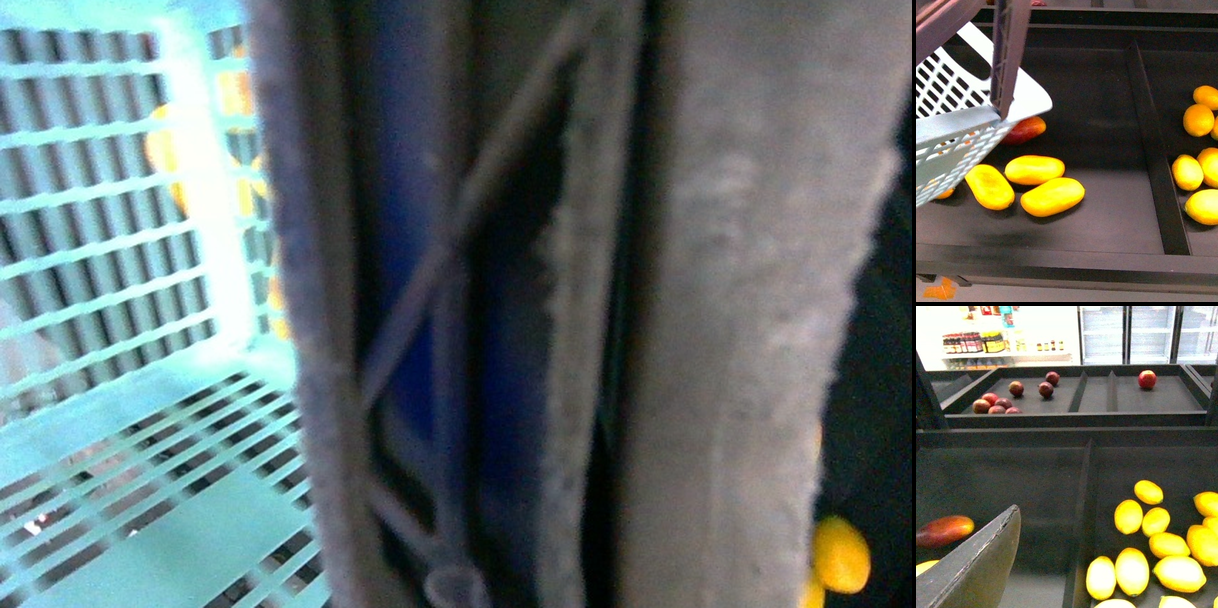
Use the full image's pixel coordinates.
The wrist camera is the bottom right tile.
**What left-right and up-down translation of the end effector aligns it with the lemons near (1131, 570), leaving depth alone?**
4.7 cm to the right and 35.0 cm down

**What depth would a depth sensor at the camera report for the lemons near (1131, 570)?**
47.3 cm

